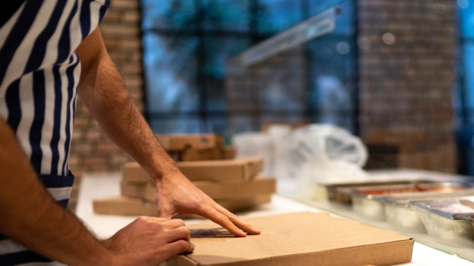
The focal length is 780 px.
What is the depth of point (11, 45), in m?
1.001
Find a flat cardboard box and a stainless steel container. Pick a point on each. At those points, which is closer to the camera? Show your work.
Flat cardboard box: pixel (285, 249), depth ≈ 109.0 cm
Stainless steel container: pixel (413, 220), depth ≈ 139.0 cm
Depths: 109.0 < 139.0
Closer: flat cardboard box
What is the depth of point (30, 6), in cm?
100.3
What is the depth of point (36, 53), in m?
1.037
